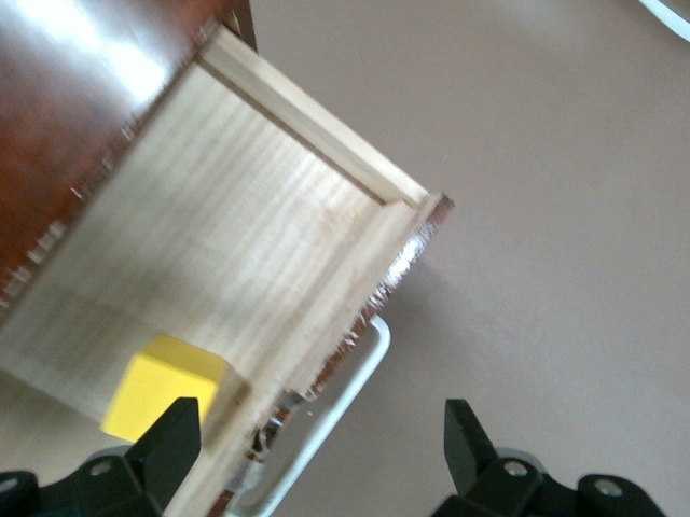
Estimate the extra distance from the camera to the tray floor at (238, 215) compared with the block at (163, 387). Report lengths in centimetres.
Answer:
4.1 cm.
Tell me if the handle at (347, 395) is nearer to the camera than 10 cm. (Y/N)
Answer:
N.
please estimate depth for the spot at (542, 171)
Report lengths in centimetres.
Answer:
43.9 cm.
